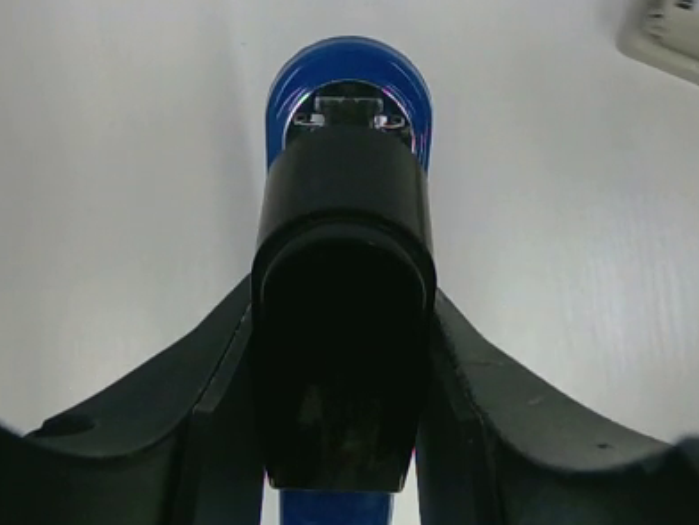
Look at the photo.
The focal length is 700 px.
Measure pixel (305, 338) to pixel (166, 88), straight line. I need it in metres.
Best guess: 0.202 m.
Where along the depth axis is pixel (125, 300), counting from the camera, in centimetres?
That's 28.4 cm.
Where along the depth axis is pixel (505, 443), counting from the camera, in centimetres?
Roughly 6.7 cm.
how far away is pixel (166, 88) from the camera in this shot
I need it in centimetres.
Depth: 28.0 cm.
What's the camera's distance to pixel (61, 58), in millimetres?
I'd say 279 mm.
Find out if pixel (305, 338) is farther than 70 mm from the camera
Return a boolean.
true
